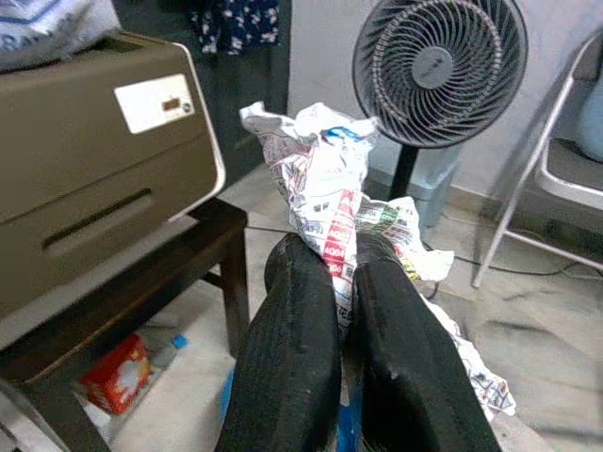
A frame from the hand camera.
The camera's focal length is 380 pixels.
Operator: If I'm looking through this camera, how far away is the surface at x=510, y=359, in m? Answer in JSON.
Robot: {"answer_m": 0.957}
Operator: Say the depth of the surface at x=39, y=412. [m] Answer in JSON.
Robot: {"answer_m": 0.445}
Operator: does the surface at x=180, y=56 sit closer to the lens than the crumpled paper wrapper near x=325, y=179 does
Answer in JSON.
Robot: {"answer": false}
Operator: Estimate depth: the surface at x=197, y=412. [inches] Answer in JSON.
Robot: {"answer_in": 32.1}
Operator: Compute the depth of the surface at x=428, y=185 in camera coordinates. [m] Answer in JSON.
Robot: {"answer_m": 1.087}
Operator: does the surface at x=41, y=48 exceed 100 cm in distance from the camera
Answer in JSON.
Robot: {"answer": false}
